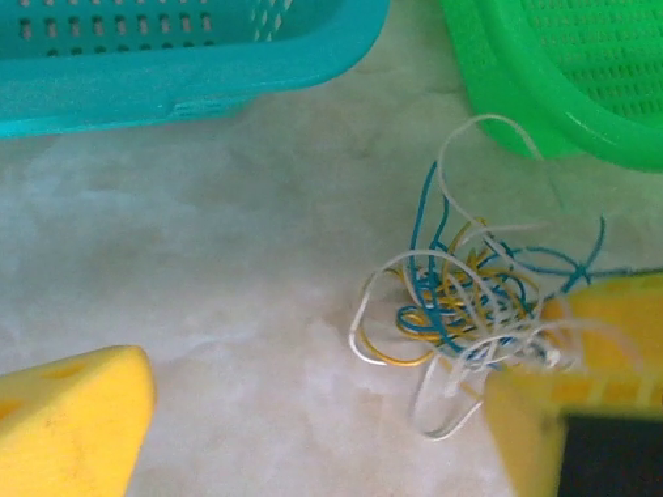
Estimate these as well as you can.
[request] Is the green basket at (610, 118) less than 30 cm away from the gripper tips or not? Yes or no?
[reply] Yes.
